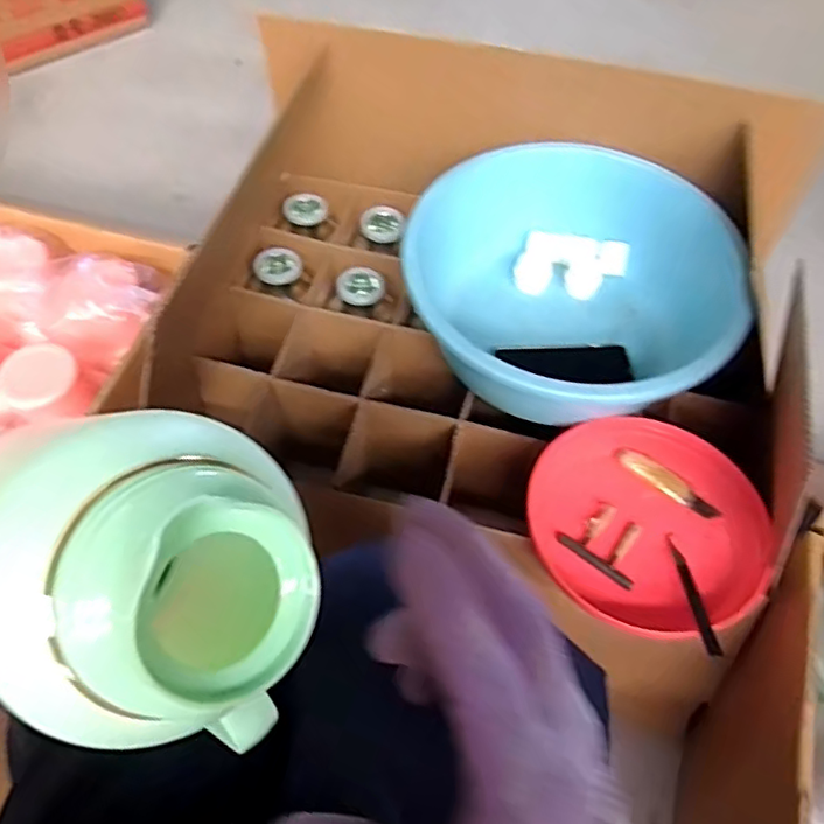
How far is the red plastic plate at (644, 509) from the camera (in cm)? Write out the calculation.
Edge pixels: (528, 523), (773, 525)
True size ≈ 24.9 cm
Size in the image = √((773 - 528)² + (525 - 523)²) = 245 px
Focal length ≈ 700 px
Distance = focal length × true size / size in the image = 700 × 24.9 / 245 = 71.1 cm
